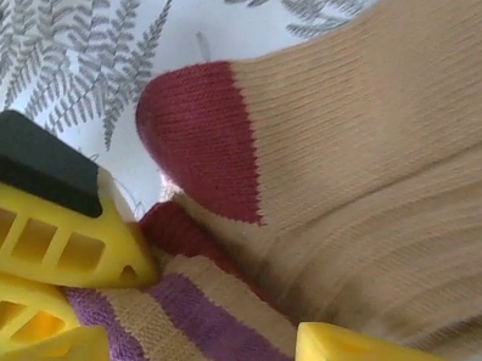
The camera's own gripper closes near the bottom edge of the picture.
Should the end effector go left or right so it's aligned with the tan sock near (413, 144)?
right

